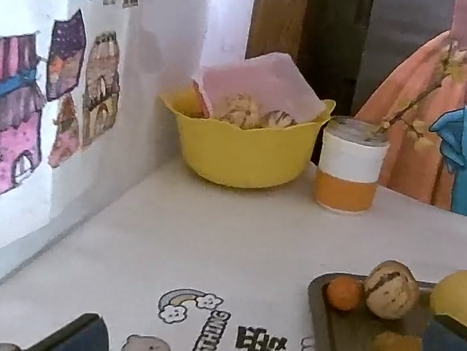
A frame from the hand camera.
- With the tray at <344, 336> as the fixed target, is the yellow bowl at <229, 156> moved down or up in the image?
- down
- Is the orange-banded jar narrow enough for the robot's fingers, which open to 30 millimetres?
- no
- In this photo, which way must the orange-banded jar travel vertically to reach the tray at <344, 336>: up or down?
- down
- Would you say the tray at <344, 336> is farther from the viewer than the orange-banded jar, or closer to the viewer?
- closer
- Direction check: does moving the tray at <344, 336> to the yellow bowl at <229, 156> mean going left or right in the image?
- left
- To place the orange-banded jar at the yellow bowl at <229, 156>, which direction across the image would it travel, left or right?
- left
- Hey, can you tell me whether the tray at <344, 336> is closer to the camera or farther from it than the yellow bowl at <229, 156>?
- closer
